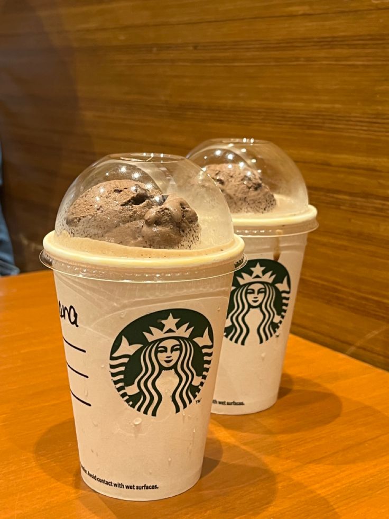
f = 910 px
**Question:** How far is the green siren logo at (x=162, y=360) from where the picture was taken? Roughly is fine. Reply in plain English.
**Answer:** Somewhere near 17 inches.

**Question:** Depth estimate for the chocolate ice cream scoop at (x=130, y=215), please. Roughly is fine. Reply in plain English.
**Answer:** Close to 17 inches.

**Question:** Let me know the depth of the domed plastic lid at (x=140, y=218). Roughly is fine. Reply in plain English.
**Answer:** 17 inches from the camera.

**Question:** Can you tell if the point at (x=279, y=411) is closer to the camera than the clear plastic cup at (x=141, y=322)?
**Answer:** no

